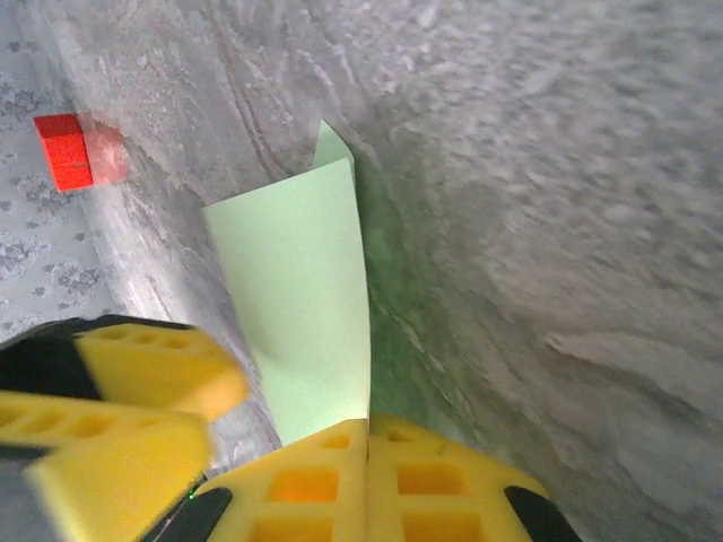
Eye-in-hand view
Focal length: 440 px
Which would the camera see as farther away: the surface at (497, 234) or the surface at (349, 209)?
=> the surface at (349, 209)
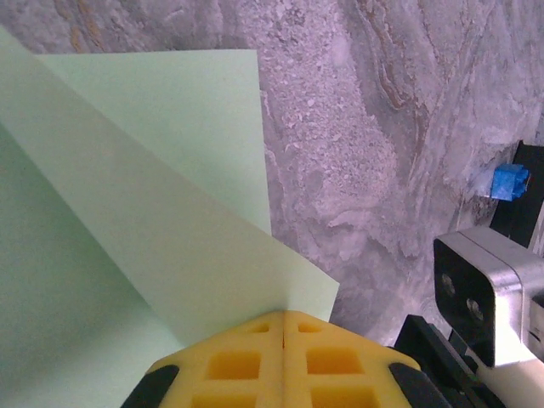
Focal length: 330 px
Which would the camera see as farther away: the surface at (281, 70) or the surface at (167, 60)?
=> the surface at (281, 70)
